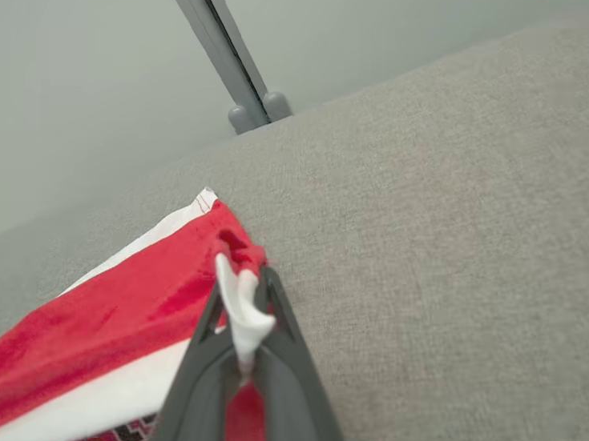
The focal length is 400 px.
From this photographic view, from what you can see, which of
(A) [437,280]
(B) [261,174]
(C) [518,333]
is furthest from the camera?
(B) [261,174]

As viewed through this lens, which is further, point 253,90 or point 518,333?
point 253,90

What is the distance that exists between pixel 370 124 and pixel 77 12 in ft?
1.819

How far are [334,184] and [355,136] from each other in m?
0.057

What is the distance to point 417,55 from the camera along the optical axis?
2.256ft

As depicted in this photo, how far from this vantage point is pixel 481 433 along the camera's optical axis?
162mm

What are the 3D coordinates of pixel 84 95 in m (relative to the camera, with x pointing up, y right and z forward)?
(0.235, -0.392, 0.710)

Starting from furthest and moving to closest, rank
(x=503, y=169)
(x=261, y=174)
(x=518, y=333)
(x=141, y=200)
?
1. (x=141, y=200)
2. (x=261, y=174)
3. (x=503, y=169)
4. (x=518, y=333)

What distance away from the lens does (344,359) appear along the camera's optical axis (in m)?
0.199

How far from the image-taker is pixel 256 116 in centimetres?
76.5

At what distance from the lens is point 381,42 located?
2.202 ft

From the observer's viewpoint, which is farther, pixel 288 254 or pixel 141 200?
pixel 141 200

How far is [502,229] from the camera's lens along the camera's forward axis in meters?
0.221

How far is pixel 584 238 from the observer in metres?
0.203

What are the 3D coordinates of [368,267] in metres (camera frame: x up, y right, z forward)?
(-0.027, 0.041, 0.231)

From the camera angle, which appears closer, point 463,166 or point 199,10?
point 463,166

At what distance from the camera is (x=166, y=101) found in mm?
728

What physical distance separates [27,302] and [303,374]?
0.373m

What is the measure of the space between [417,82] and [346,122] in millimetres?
65

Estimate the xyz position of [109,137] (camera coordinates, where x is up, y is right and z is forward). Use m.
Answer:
(0.171, -0.377, 0.778)

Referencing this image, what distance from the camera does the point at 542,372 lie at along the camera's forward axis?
0.558 feet

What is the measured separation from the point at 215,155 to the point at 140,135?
18.23 inches
